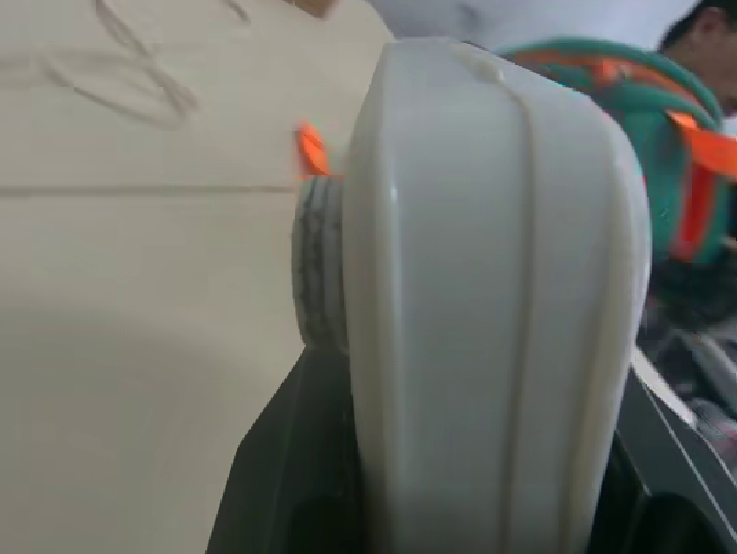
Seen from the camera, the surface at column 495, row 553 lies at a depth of 5.7 centimeters.
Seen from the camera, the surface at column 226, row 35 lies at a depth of 45.2 centimeters.
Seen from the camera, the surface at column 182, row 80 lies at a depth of 37.0 centimeters.
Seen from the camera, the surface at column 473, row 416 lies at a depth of 5.4 centimeters.
